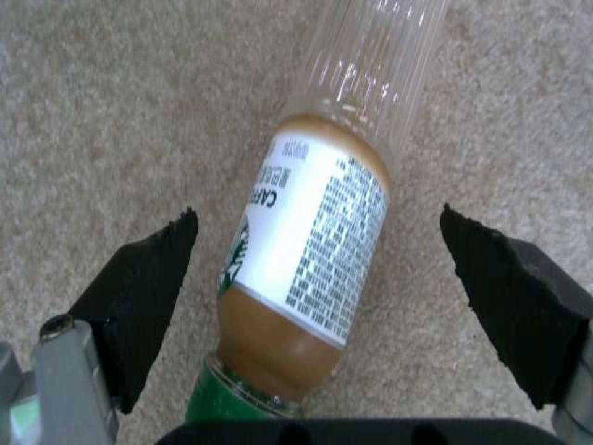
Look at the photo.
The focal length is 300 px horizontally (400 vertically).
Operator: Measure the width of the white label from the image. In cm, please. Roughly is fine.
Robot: 5cm
